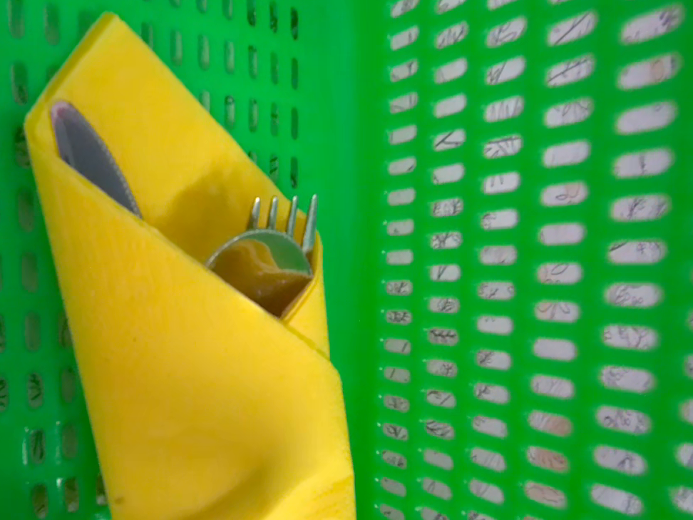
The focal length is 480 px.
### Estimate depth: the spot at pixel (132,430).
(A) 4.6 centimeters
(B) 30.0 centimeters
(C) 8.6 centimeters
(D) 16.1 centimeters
C

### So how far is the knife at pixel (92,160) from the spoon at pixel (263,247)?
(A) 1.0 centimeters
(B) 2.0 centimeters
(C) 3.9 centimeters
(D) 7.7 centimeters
C

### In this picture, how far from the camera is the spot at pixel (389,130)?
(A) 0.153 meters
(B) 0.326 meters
A

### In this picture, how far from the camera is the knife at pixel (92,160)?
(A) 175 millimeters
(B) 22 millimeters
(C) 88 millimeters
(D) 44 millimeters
C

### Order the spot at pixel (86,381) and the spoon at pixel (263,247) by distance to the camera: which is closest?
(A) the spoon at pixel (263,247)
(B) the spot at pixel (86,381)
B

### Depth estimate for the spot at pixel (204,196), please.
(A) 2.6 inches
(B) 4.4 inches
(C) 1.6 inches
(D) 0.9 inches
B

